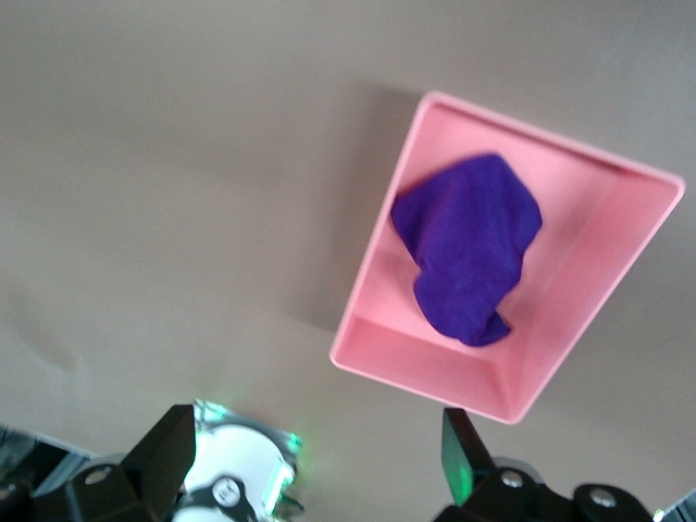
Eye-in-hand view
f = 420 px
Using the gripper's own axes, the move from the fingertips to the bin at [592, 228] is 11.3 in right, 2.4 in up and 12.4 in forward.
The gap between the jaw tips and the cloth at [468, 261] is about 14.5 in.
